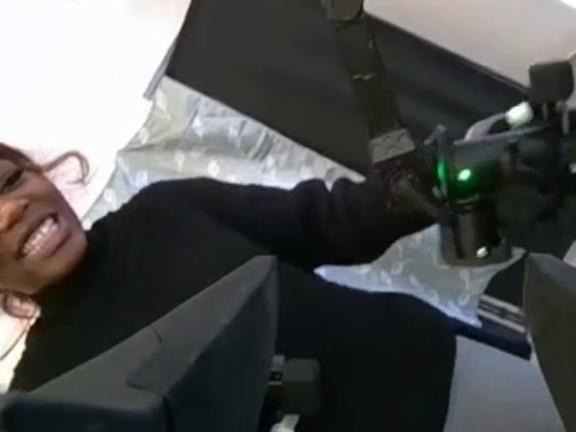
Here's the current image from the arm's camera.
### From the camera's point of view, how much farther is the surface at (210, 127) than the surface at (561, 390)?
1.83 m.

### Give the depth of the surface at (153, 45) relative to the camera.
2.94 m.

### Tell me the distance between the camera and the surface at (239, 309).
0.08 m.

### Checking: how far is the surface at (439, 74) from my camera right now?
2.00 m.

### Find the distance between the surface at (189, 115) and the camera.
1.92 m.

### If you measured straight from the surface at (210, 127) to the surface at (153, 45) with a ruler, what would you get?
1.26 m.

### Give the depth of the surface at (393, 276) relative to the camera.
2.13 m.

